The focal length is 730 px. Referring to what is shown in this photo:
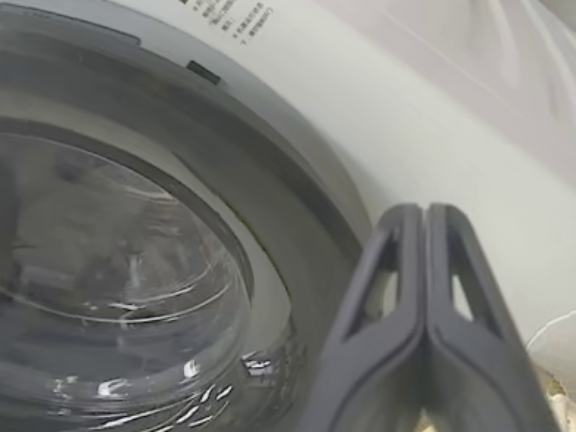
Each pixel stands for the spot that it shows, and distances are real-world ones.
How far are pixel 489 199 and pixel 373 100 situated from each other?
0.361ft

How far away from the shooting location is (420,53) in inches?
17.07

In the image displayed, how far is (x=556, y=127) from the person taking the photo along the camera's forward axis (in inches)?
19.97

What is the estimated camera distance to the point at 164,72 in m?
0.386

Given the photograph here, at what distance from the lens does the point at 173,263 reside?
58.8cm

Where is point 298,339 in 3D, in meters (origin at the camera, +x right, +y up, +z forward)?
(0.008, -0.083, 0.516)

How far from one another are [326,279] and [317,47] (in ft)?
0.483

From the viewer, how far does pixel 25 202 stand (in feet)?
1.823

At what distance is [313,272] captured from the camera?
46.6 centimetres

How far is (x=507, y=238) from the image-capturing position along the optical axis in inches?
19.34

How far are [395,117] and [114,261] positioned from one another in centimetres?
27.1

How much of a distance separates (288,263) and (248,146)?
95mm

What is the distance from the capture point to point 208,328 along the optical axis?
0.604 m

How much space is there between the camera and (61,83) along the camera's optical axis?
39.3cm

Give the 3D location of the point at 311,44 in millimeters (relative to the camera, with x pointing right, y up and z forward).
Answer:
(13, 98, 407)

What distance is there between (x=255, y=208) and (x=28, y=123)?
0.446ft

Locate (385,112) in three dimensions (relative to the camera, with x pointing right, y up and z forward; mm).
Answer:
(59, 63, 433)
